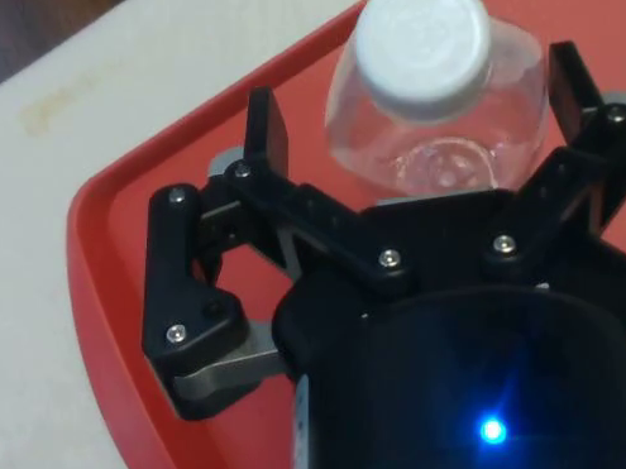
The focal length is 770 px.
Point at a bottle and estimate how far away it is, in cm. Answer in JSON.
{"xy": [438, 101], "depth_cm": 17.9}
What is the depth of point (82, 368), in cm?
42.3
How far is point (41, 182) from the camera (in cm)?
44.5
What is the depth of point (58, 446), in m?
0.420
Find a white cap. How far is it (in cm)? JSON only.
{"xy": [421, 38], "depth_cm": 18.0}
